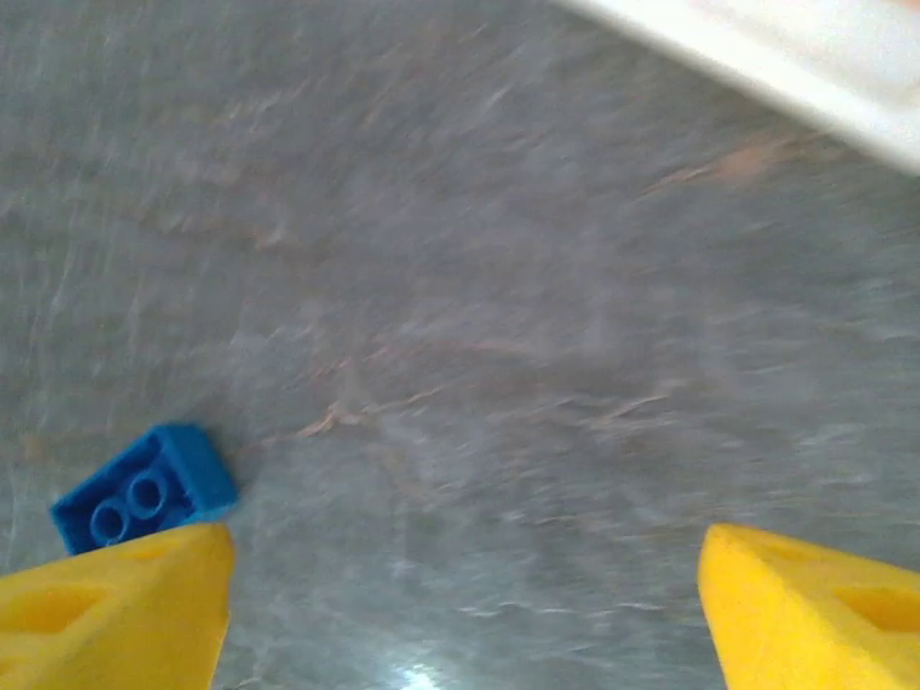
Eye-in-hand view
Compared with the small blue studded plastic brick at (170, 480), the white tray at (831, 61) sits to the right in the photo.
Looking at the image, the white tray at (831, 61) is positioned relative to the small blue studded plastic brick at (170, 480) in this vertical direction: up.
